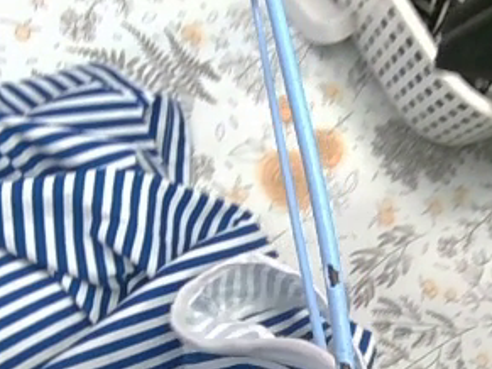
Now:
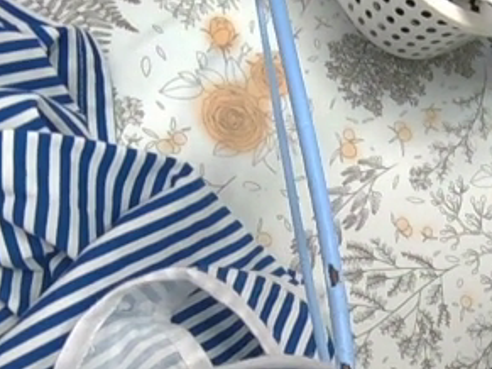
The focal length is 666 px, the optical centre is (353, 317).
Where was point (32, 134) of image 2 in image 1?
[129, 173]
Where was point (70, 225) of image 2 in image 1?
[151, 249]
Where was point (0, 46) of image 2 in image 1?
[108, 105]
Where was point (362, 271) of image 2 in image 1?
[390, 323]
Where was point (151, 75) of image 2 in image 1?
[223, 139]
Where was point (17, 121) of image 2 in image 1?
[117, 164]
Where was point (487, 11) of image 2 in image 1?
out of view
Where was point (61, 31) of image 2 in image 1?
[156, 97]
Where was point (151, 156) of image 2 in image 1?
[219, 202]
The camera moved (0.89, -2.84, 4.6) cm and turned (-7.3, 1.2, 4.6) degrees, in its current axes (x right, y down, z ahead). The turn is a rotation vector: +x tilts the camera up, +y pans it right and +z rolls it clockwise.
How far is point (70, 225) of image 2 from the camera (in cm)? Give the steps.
Same point in image 1: (151, 249)
Lens distortion: small
Without the rotation = (151, 249) rotated by (7.3, -1.2, -4.6) degrees = (123, 179)
Shift in x = 123 - 70 = 53 px
Pixels from centre = 123 - 353 = -230 px
Depth = (focal length × move right - pixels from centre × move ahead) / shift = (666 × 0.89 - (-230) × 4.6) / 53 = (592.74 - (-1058)) / 53 = 1650.74 / 53 = 31.1 cm
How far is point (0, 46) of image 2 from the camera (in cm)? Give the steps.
Same point in image 1: (108, 105)
Lens distortion: too large to triangulate
Estimated depth ≈ 32.2 cm
